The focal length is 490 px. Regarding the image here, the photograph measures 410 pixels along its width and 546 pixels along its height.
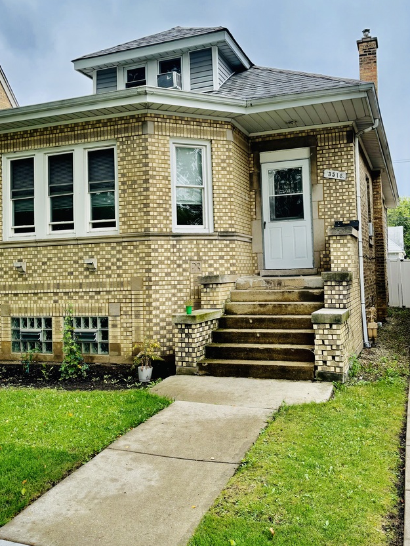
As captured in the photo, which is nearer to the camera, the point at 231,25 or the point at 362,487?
the point at 362,487

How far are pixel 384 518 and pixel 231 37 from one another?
10.5 m

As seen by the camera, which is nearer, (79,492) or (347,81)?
(79,492)

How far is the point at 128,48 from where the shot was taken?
11954mm

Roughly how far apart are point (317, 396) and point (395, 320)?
9373 millimetres

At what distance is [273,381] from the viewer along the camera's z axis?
662cm

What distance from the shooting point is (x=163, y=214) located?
823cm

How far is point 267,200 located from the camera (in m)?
9.51

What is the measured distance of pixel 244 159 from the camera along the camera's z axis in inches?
365

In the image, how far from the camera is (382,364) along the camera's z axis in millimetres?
7917

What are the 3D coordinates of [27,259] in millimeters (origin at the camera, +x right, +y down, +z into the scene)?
(-3253, -246, 9053)

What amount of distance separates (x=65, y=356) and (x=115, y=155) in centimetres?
347

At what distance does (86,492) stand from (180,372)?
362 centimetres

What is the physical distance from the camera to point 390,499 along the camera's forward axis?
3.40 metres

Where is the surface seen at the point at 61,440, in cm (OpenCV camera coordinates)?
(-134, 157, 474)

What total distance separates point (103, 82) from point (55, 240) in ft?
19.0

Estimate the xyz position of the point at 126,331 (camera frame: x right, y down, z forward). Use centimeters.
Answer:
(-130, 97, 829)

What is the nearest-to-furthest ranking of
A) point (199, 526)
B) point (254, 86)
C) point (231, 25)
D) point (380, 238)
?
point (199, 526)
point (254, 86)
point (380, 238)
point (231, 25)

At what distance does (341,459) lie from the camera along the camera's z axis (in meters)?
4.07

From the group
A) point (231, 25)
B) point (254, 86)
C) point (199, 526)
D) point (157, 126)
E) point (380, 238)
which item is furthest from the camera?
point (231, 25)

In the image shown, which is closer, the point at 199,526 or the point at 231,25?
the point at 199,526

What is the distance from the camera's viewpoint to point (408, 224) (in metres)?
60.9

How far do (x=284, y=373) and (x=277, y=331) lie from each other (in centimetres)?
77
